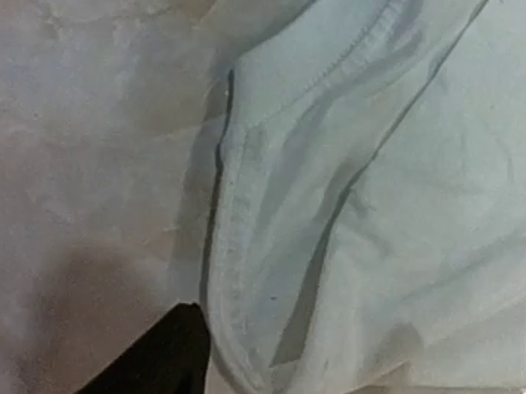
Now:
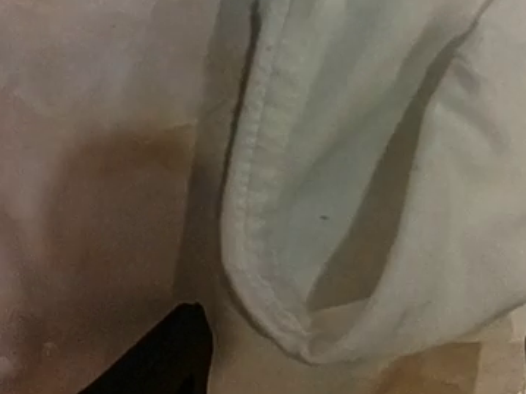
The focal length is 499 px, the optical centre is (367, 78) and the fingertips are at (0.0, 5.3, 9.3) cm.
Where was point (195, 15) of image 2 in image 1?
[176, 151]
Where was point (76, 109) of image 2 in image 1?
[94, 219]
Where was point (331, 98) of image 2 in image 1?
[275, 215]
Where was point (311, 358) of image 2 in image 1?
out of view
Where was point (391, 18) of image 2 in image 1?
[315, 156]
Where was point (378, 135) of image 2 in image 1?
[307, 241]
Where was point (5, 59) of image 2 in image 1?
[36, 180]
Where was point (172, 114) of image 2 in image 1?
[163, 223]
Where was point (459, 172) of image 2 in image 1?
[357, 269]
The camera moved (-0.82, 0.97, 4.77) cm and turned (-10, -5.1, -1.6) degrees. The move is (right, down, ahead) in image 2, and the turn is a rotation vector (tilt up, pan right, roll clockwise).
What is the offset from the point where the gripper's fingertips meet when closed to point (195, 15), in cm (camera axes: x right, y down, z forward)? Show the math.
Match in image 1: (176, 151)
Lens distortion: too large to triangulate
Estimated depth ≈ 10.6 cm
Right of the camera ≈ -3.8 cm
Down from the camera ≈ -1.4 cm
From the fingertips = (right, down, depth) − fingertips = (-3.8, -1.4, 10.6) − (0.0, 5.3, 9.3) = (-3.8, -6.7, 1.3) cm
Between the fingers? no
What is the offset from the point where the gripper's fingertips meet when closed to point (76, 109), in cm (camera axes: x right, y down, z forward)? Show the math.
Match in image 1: (94, 219)
Lens distortion: too large to triangulate
Estimated depth ≈ 9.7 cm
Right of the camera ≈ -6.4 cm
Down from the camera ≈ 0.7 cm
From the fingertips = (right, down, depth) − fingertips = (-6.4, 0.7, 9.7) − (0.0, 5.3, 9.3) = (-6.4, -4.6, 0.4) cm
Between the fingers? no
